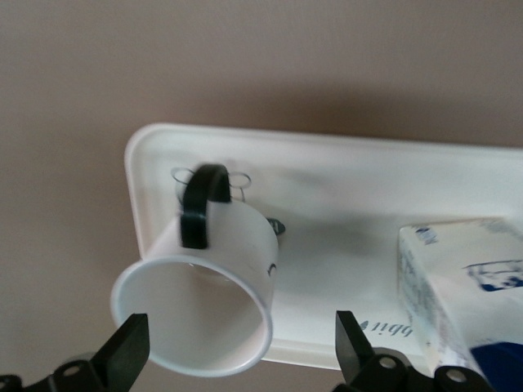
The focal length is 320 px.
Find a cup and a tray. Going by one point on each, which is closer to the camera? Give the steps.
Cup: pixel (203, 286), depth ≈ 25.9 cm
Tray: pixel (342, 188), depth ≈ 22.9 cm
Comparison: 22.9 < 25.9
Answer: tray
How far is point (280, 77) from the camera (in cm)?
20.4
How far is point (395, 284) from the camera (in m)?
0.260
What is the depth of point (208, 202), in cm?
17.0
